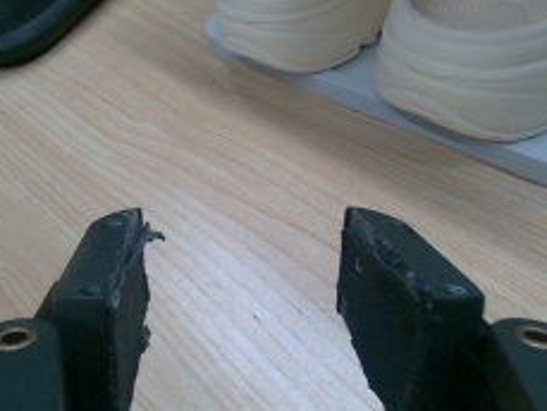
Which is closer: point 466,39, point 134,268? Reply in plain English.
Should be point 134,268.
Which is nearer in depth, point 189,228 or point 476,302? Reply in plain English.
point 476,302
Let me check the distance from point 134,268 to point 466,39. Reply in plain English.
I'd say 18 cm.
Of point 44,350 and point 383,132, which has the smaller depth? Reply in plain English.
Point 44,350 is the nearer one.
